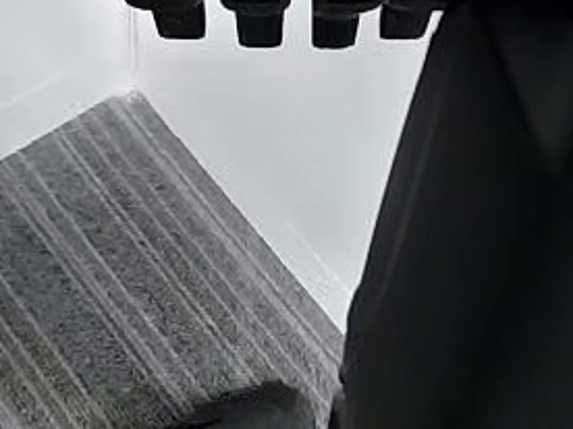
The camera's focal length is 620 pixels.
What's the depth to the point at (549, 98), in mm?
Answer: 42 mm
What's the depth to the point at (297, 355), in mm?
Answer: 628 mm
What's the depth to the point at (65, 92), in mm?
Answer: 611 mm
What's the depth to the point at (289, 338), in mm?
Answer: 632 mm
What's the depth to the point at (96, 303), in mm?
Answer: 607 mm
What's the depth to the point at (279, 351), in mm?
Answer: 626 mm
